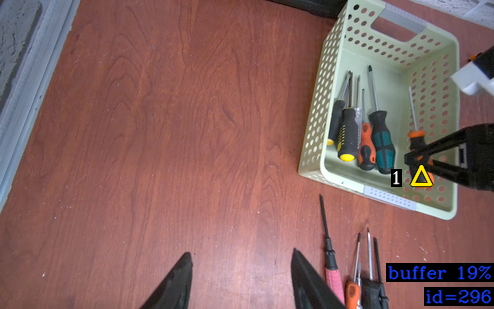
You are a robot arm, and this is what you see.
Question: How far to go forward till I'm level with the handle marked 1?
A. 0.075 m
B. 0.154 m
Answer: B

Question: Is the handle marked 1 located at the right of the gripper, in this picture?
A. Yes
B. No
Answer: A

